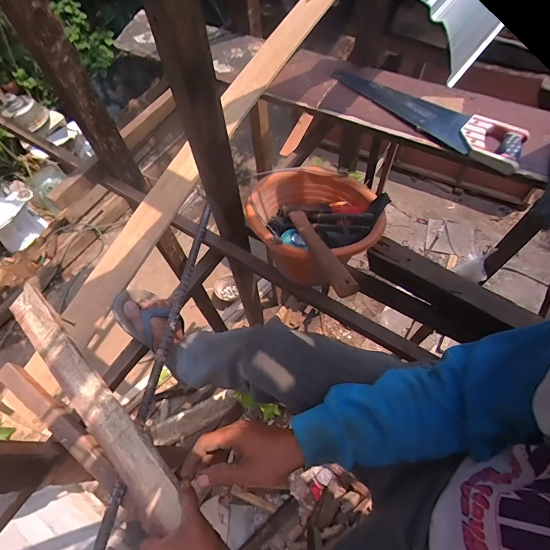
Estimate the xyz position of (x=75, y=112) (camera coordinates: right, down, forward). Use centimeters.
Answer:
(-44.2, -36.0, 77.5)

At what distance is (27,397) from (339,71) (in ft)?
3.570

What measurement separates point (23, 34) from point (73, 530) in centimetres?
223.7

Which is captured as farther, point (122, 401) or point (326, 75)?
point (122, 401)

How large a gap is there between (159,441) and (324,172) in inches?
78.76

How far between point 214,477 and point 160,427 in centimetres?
202.0

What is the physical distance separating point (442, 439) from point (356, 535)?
226 mm

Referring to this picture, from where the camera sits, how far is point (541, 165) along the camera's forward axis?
74.1 centimetres

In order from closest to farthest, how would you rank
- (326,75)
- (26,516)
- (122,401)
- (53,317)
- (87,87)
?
(53,317) < (87,87) < (326,75) < (26,516) < (122,401)

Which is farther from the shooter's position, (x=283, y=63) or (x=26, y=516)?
(x=26, y=516)

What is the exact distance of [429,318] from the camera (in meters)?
0.702

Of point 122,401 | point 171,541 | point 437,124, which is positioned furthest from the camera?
point 122,401

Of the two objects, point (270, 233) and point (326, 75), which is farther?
point (326, 75)

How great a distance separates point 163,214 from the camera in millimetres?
860

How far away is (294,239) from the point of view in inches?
26.14

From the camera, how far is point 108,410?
1.687ft

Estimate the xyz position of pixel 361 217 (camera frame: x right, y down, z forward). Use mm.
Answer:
(164, -109, 660)

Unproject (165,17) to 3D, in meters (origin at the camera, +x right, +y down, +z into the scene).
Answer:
(-0.130, -0.305, 0.415)

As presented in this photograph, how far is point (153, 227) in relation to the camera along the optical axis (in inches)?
33.44

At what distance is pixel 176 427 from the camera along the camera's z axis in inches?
86.49

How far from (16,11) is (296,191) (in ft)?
1.866

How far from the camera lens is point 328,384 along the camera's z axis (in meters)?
0.453

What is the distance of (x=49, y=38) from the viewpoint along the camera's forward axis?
0.643m
